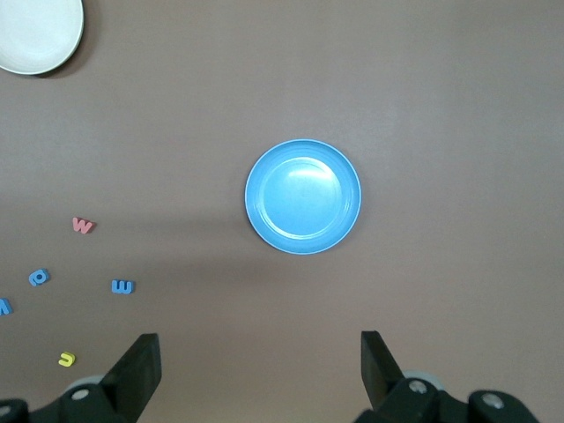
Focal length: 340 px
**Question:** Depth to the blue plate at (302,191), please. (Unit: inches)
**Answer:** 23.5

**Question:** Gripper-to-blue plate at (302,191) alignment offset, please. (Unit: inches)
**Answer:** 1.9 right, 1.8 up

